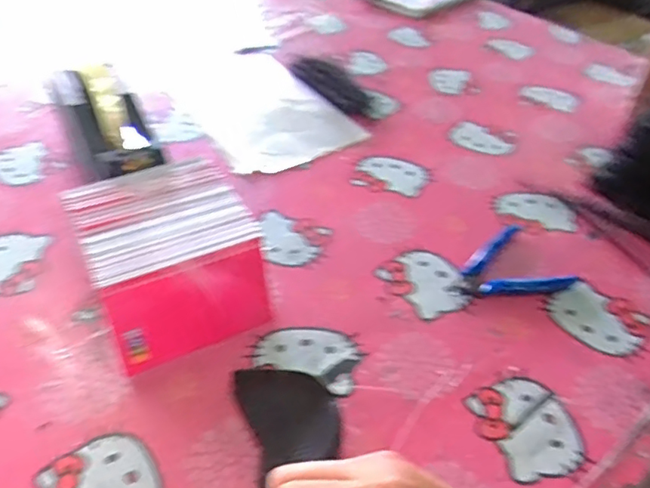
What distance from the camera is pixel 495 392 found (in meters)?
0.454

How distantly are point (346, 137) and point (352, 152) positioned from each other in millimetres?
25

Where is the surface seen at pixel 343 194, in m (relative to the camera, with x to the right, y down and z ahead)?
(0.020, -0.053, 0.621)

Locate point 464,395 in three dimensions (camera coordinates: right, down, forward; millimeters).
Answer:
(109, 118, 455)

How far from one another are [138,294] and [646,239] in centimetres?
50.1

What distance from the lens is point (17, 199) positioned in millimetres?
575

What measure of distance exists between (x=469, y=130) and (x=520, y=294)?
268 mm

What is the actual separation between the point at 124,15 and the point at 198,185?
0.662 metres

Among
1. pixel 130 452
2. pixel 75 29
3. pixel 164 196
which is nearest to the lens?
pixel 130 452

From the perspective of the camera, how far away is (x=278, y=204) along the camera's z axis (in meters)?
0.609

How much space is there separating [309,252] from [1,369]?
0.280 metres

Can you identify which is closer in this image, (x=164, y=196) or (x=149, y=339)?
(x=149, y=339)

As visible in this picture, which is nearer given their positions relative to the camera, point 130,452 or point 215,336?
point 130,452

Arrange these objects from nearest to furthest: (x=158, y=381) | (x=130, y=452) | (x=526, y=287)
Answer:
(x=130, y=452) < (x=158, y=381) < (x=526, y=287)

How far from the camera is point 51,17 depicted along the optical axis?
3.204 feet

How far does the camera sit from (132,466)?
1.264 feet

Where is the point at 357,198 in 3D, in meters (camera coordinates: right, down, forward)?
(0.034, -0.049, 0.618)

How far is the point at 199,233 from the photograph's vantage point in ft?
1.493

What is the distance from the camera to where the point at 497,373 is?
47.0 centimetres

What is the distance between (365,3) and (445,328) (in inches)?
28.72

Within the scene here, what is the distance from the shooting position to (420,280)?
1.760 ft

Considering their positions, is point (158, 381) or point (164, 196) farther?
point (164, 196)

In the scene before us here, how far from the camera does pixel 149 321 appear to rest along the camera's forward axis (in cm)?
43.2
